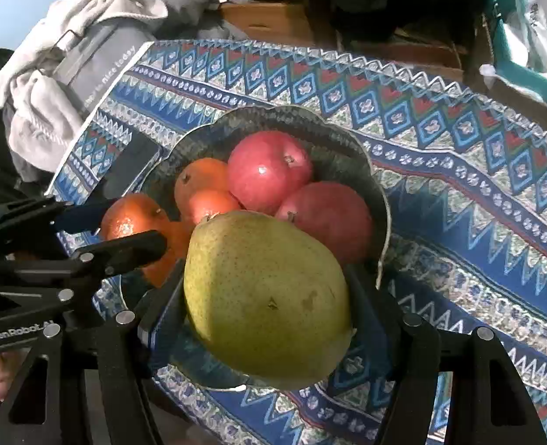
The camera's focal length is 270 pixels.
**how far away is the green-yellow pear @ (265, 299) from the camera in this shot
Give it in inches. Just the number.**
3.1

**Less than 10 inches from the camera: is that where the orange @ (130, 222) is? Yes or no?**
yes

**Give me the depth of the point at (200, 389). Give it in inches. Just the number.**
8.0

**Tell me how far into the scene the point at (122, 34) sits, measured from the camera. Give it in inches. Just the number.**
15.0

